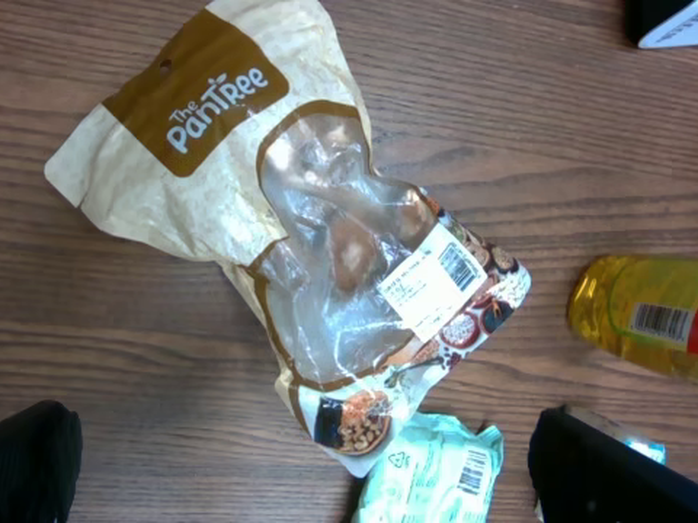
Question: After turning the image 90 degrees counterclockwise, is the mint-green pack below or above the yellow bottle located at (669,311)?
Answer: Below

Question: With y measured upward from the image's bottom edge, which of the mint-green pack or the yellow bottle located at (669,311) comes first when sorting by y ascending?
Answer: The mint-green pack

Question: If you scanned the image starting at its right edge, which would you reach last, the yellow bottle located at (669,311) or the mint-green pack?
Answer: The mint-green pack

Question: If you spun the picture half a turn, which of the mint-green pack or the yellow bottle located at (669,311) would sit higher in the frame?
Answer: The mint-green pack

